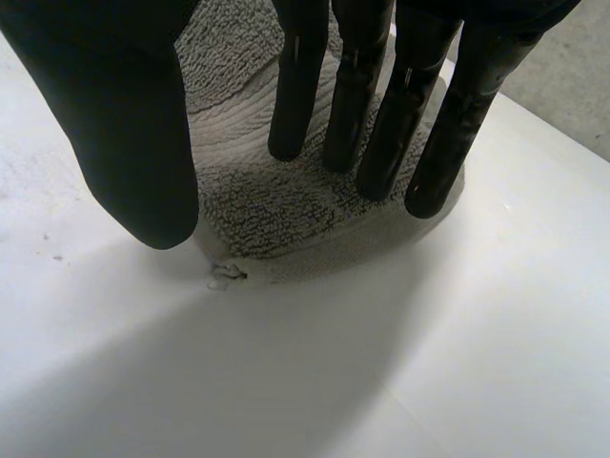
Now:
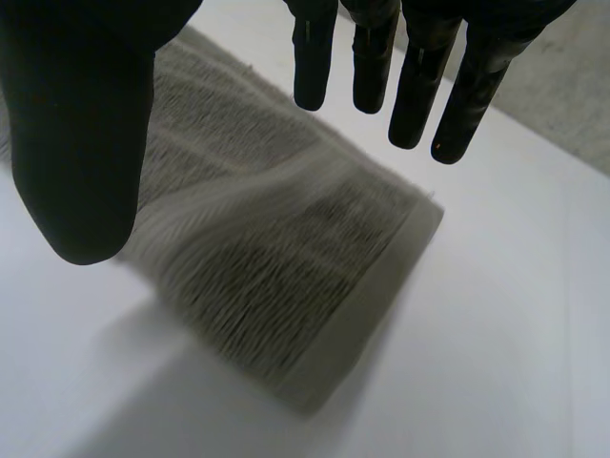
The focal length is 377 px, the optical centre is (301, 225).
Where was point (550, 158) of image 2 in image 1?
out of view
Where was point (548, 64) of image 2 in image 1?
out of view
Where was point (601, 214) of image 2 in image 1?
out of view
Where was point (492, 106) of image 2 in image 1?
[589, 149]
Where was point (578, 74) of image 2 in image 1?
out of view
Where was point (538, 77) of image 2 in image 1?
out of view
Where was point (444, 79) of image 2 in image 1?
[529, 113]
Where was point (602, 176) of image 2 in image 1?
out of view
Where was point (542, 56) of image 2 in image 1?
out of view
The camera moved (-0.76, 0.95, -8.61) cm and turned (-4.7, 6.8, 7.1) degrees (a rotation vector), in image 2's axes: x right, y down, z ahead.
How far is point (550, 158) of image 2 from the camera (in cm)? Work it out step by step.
Same point in image 1: out of view, so can't triangulate
Estimated depth ≈ 55.5 cm
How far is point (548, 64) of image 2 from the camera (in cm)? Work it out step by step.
Same point in image 1: out of view, so can't triangulate
Estimated depth ≈ 55.1 cm
